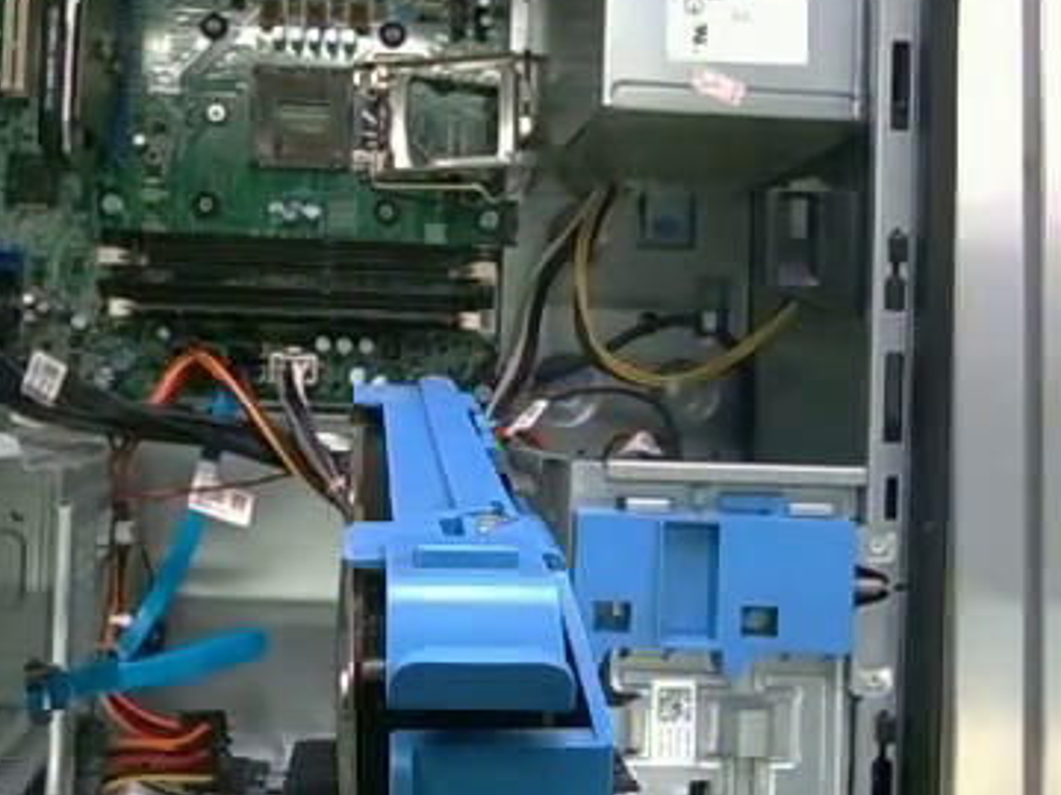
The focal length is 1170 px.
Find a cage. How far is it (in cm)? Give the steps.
Position in the image: (732, 643)
Endpoints: (714, 510), (714, 655)
Span in pixels = 655 − 510 = 145 px
True span ≈ 4.1 cm
Distance = focal length × true span ÷ span in pixels = 1170 × 4.1 ÷ 145 = 33.1 cm
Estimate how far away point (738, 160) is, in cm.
41.0
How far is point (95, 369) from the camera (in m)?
0.482
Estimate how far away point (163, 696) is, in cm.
49.2
